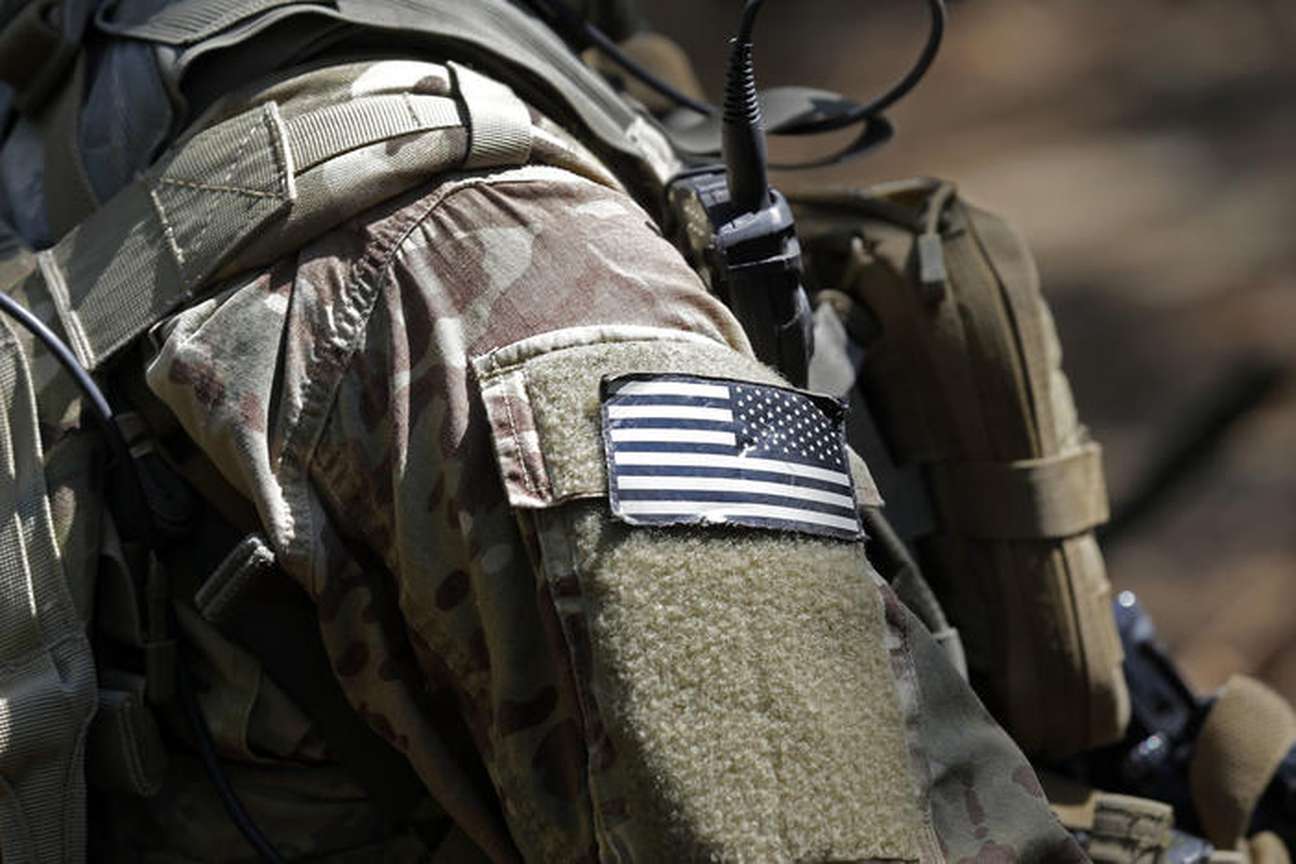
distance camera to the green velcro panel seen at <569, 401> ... 65.3 centimeters
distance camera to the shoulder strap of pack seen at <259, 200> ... 69.7 centimeters
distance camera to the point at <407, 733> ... 68.6 centimeters
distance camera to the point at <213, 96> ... 74.8 centimeters
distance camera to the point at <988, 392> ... 89.4 centimeters
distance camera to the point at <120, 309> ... 71.6 centimeters
